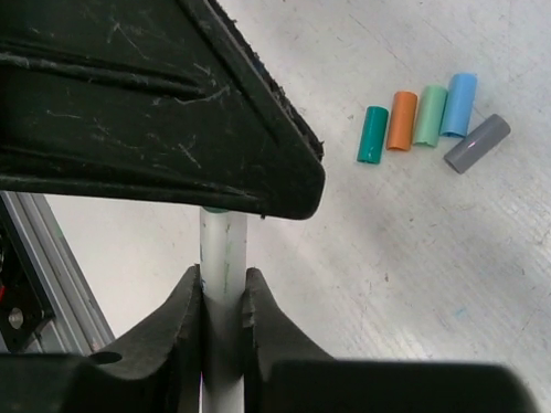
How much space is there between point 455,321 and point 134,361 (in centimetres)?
19.6

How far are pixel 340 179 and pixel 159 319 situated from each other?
0.595 feet

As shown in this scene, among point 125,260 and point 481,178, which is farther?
point 125,260

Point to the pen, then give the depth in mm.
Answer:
(222, 257), 114 mm

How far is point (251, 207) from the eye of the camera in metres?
0.10

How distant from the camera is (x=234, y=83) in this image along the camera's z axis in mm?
87

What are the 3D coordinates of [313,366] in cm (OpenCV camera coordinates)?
(0.3, 1.3, 3.4)

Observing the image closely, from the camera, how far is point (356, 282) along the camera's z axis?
0.25 metres

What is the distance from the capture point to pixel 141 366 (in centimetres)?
6.6

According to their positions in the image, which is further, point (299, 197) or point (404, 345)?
point (404, 345)

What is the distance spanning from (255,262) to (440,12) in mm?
177

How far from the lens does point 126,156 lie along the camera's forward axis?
9.0 centimetres

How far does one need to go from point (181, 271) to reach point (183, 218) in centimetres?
3.9

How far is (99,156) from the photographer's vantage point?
89 millimetres

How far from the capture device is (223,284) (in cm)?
11.5

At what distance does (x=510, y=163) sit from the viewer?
0.22 meters

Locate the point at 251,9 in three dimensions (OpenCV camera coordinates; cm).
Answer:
(-1.7, -13.4, 29.9)
